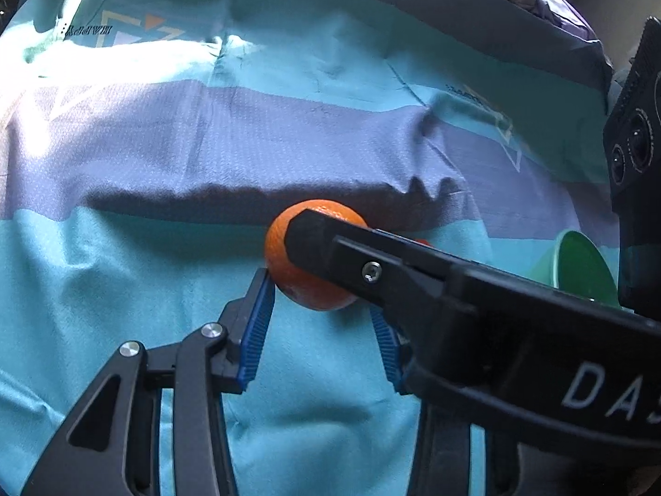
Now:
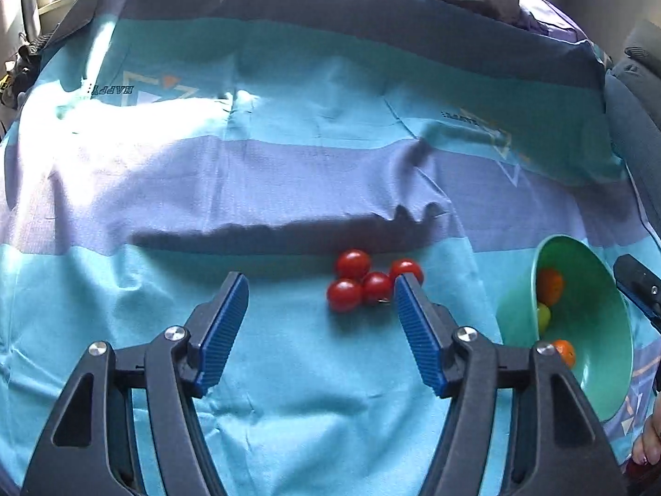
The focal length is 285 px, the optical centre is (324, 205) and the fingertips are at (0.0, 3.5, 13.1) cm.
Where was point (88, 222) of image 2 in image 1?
[41, 178]
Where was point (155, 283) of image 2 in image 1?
[113, 259]
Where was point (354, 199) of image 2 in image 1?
[360, 164]
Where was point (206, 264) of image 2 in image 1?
[177, 234]
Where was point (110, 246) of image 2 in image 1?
[63, 208]
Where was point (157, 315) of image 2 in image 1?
[115, 301]
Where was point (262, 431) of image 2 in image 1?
[250, 447]
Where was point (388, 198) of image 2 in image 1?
[401, 168]
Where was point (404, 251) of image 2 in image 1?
[414, 230]
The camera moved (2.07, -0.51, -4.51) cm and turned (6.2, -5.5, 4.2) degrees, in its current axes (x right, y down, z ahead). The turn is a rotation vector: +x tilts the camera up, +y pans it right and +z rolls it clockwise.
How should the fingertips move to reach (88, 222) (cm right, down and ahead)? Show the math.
Match in image 1: (41, 178)
Lens distortion: too large to triangulate
Estimated depth ≈ 19.6 cm
Right of the camera ≈ -21.9 cm
Down from the camera ≈ 1.5 cm
From the fingertips = (right, down, depth) - fingertips = (-21.9, 1.5, 19.6) - (0.0, 3.5, 13.1) = (-21.9, -2.0, 6.5) cm
Between the fingers? no
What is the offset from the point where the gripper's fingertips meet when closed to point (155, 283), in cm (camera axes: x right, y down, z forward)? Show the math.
Match in image 1: (113, 259)
Lens distortion: too large to triangulate
Estimated depth ≈ 18.1 cm
Right of the camera ≈ -12.7 cm
Down from the camera ≈ 5.8 cm
From the fingertips = (right, down, depth) - fingertips = (-12.7, 5.8, 18.1) - (0.0, 3.5, 13.1) = (-12.7, 2.3, 5.0) cm
Between the fingers? no
